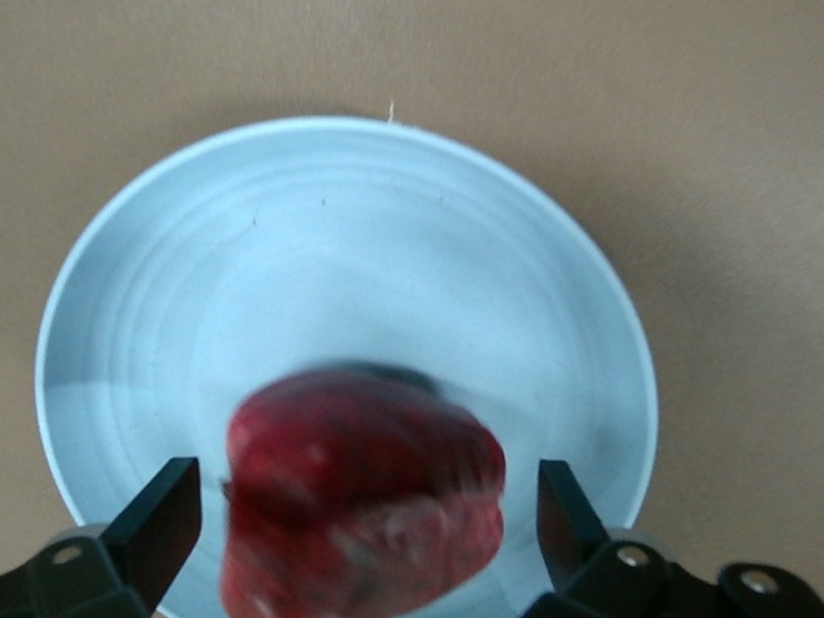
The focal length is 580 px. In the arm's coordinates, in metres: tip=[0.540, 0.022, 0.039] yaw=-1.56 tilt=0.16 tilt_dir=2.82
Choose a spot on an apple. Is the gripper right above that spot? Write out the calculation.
Apple: at (363, 501)
Spot straight below the gripper: (368, 493)
Error right in the picture: about 0.002 m
Error up in the picture: about 0.014 m
Picture right, in the arm's axes = (cos(yaw), sin(yaw)) = (cos(-1.56), sin(-1.56)) = (0.011, -1.000)
Picture up, in the arm's axes = (-sin(yaw), cos(yaw)) = (1.000, 0.011)
Move = error right * picture right + error up * picture up = 0.002 * (0.011, -1.000) + 0.014 * (1.000, 0.011) = (0.014, -0.002) m
Target = tip + move = (0.540, 0.022) + (0.014, -0.002) = (0.554, 0.020) m
Length of the move = sqrt(0.014^2 + (-0.002)^2) = 0.014 m
Lined up (within 0.02 m)? 0.014 < 0.02, so yes
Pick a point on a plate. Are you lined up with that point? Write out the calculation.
Plate: at (341, 255)
Spot straight below the gripper: (368, 493)
Error right in the picture: about -0.011 m
Error up in the picture: about 0.061 m
Picture right, in the arm's axes = (cos(yaw), sin(yaw)) = (cos(-1.56), sin(-1.56)) = (0.011, -1.000)
Picture up, in the arm's axes = (-sin(yaw), cos(yaw)) = (1.000, 0.011)
Move = error right * picture right + error up * picture up = -0.011 * (0.011, -1.000) + 0.061 * (1.000, 0.011) = (0.061, 0.012) m
Target = tip + move = (0.540, 0.022) + (0.061, 0.012) = (0.601, 0.034) m
Length of the move = sqrt(0.061^2 + 0.012^2) = 0.062 m
Lined up (within 0.02 m)? 0.062 >= 0.02, so no
